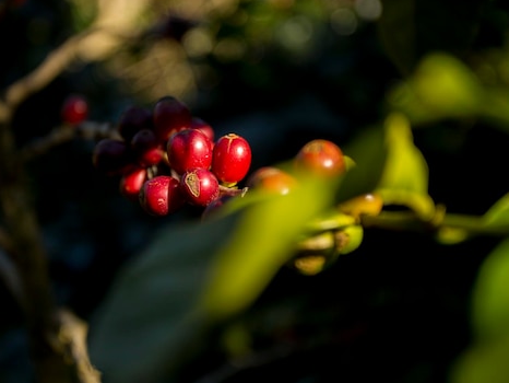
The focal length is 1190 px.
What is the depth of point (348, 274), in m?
0.516
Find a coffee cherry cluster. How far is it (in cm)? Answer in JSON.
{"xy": [172, 158], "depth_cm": 37.0}
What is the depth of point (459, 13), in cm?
46.3
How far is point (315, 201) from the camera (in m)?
0.245
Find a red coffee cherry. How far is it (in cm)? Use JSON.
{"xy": [321, 159], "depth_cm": 33.1}
